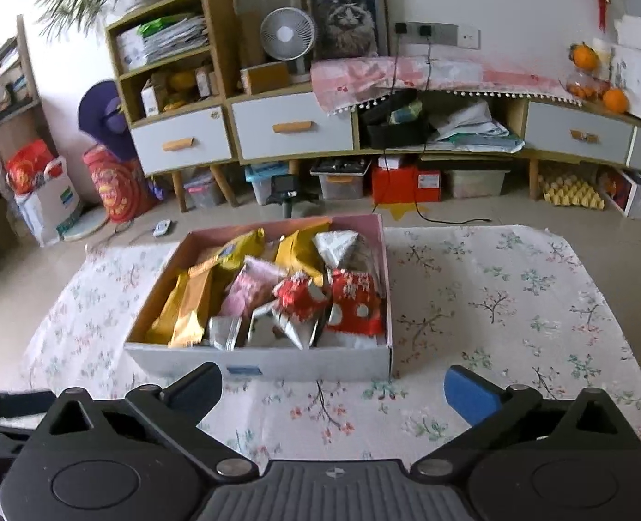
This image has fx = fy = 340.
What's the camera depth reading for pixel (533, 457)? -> ~0.048 m
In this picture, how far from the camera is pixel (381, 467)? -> ~0.054 m
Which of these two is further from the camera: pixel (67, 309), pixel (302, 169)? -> pixel (302, 169)
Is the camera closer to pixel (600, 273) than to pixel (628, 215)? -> yep
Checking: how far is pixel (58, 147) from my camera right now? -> ~1.328 m
